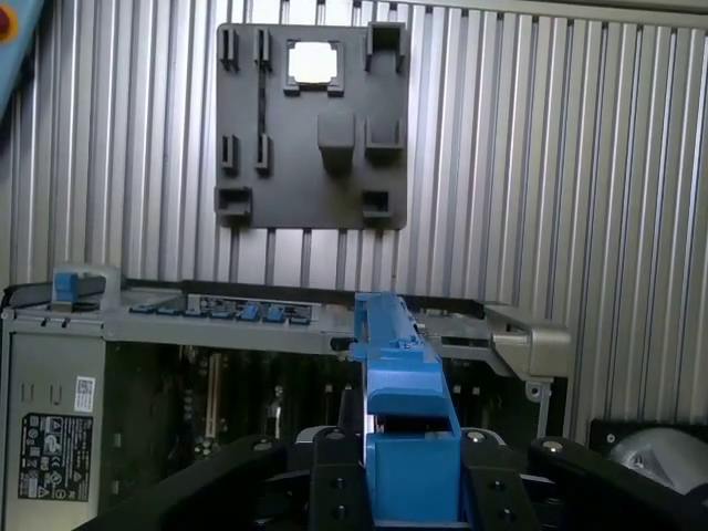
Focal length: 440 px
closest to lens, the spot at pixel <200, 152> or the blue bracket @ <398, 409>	blue bracket @ <398, 409>
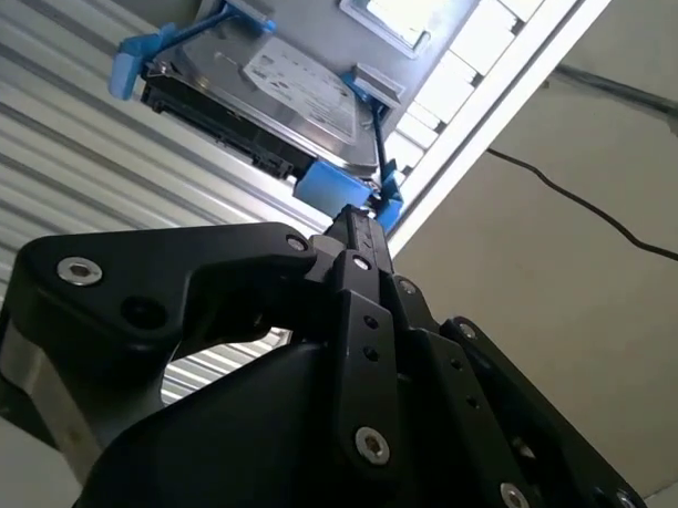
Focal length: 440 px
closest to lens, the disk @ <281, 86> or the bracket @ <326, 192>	bracket
